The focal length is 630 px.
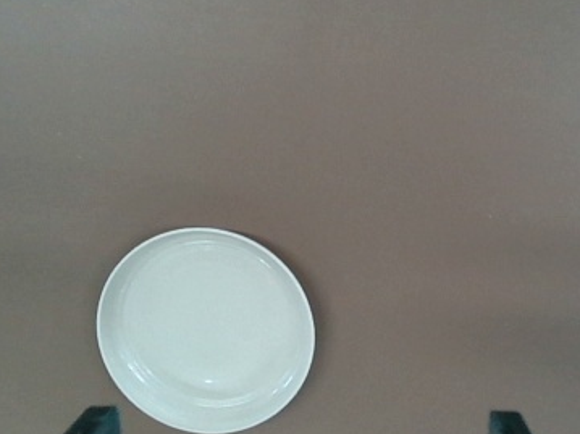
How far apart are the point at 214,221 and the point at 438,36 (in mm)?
258

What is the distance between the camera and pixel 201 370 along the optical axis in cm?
61.0

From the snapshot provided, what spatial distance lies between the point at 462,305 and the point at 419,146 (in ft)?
0.504

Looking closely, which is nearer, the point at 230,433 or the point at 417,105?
the point at 417,105

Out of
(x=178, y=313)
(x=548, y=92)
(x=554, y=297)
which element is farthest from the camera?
(x=178, y=313)

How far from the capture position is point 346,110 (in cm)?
54.2

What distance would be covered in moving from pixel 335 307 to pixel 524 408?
0.205 metres

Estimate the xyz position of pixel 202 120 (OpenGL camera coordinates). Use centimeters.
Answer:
(-7.6, 8.6, -56.0)

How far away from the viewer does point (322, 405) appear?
606 millimetres

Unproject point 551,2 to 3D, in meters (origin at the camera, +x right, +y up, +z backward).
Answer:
(0.220, 0.181, -0.501)

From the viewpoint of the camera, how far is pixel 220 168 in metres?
0.568

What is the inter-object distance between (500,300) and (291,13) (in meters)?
0.317

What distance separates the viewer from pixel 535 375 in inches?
22.48

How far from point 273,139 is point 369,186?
0.309 ft

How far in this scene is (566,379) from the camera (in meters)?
0.568

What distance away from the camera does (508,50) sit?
514mm

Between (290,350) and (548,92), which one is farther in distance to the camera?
(290,350)

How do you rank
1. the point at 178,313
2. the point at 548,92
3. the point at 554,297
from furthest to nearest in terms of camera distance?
1. the point at 178,313
2. the point at 554,297
3. the point at 548,92

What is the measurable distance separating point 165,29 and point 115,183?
14.5 centimetres

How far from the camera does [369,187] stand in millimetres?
555

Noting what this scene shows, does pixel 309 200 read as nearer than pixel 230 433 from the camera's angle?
Yes

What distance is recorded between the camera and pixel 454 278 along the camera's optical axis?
0.562m

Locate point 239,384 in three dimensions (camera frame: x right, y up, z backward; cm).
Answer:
(-4.6, -16.0, -60.8)
